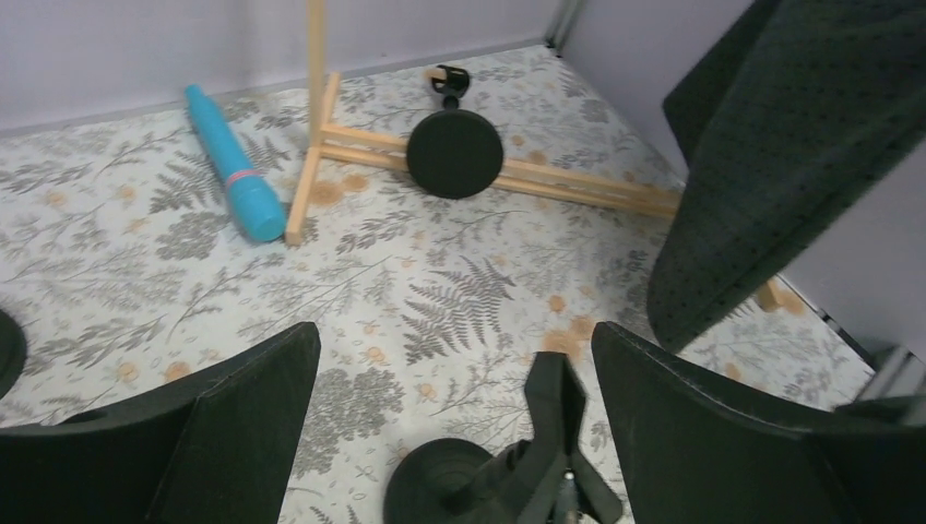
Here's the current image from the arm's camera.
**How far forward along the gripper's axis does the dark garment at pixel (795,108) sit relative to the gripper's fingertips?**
About 281 mm.

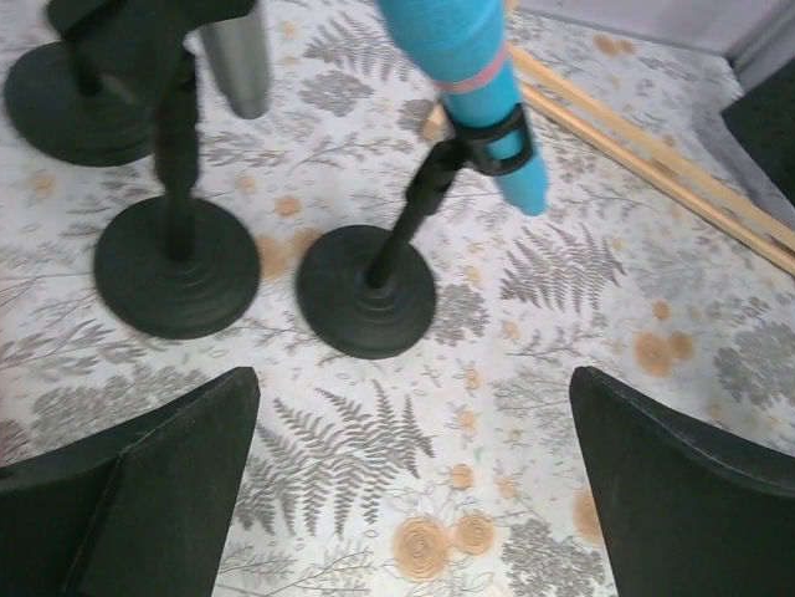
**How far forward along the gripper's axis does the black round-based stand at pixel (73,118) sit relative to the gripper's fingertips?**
About 267 mm.

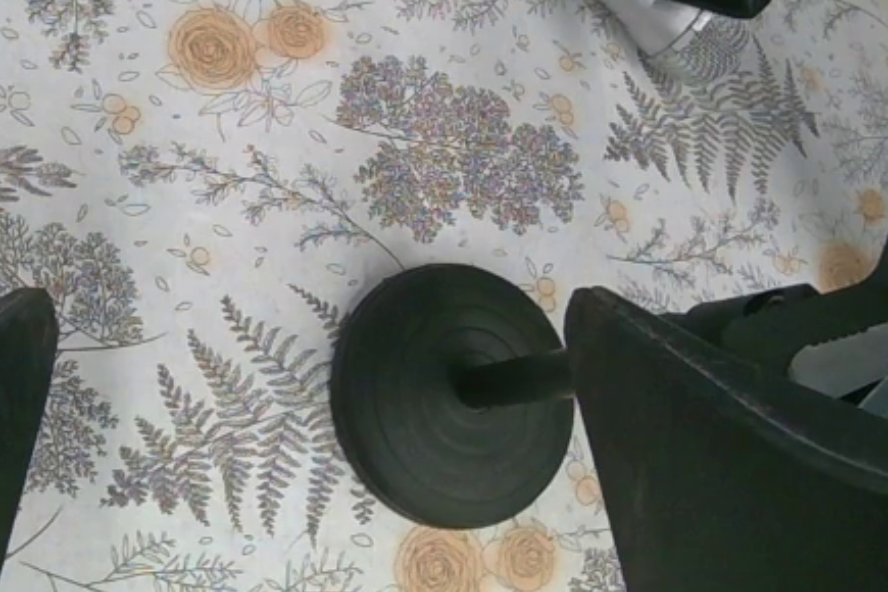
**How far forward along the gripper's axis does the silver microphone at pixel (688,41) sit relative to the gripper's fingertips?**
About 257 mm.

